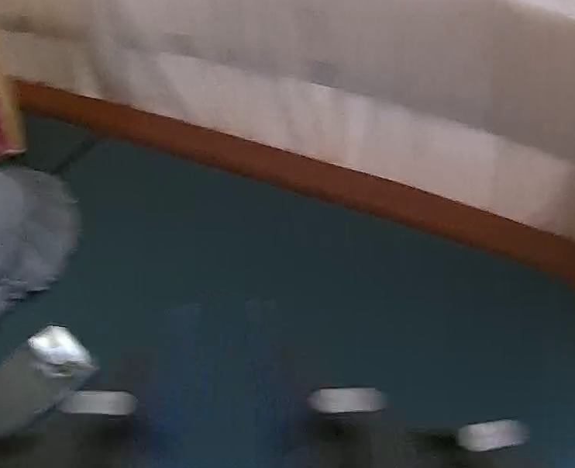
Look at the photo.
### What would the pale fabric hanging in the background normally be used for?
It looks like a curtain, which is normally used to cover a window or screen off a space.

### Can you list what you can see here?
I can see a dark teal surface with a reddish-brown edge, pale hanging fabric, a round greyish object, a shiny silvery item, part of something red and yellow, and blurry dark shapes with whitish tips at the bottom.

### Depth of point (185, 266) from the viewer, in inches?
21.6

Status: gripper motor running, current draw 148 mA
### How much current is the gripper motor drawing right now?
The gripper motor is drawing 148 mA.

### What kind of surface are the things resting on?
They are on a flat, dark teal surface with a reddish-brown border along its far edge.

